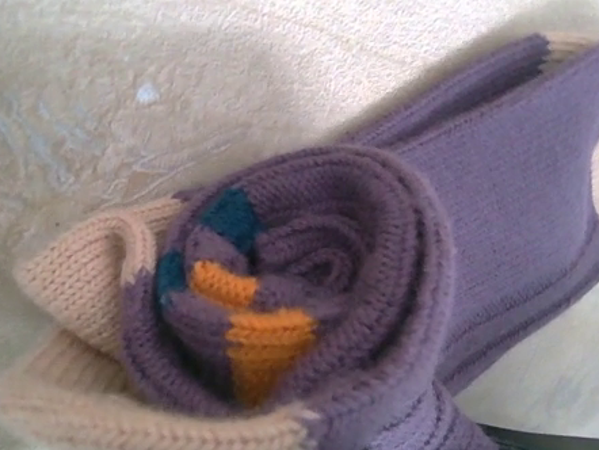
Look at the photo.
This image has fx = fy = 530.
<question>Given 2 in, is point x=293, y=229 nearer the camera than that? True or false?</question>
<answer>false</answer>
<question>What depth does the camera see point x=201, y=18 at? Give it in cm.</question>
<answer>8.6 cm</answer>
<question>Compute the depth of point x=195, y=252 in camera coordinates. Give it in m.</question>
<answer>0.081 m</answer>
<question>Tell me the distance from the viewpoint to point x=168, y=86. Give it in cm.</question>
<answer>8.6 cm</answer>
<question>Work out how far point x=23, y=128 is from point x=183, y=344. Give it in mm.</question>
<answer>40 mm</answer>
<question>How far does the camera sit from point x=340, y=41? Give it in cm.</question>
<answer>10.3 cm</answer>
